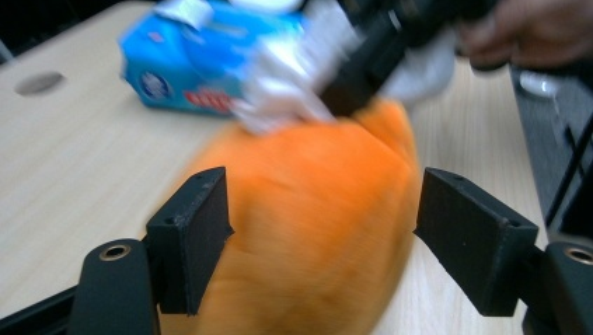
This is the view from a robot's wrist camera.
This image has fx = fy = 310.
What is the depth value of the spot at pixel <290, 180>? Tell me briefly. Around 116 millimeters.
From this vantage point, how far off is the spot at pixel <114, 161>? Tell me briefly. Estimated at 263 millimeters.
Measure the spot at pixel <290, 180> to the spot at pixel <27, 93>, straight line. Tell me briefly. Roughly 387 millimeters.
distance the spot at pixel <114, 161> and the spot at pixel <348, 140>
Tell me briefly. Estimated: 228 millimeters.
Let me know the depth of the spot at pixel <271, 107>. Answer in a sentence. It's about 118 millimeters away.
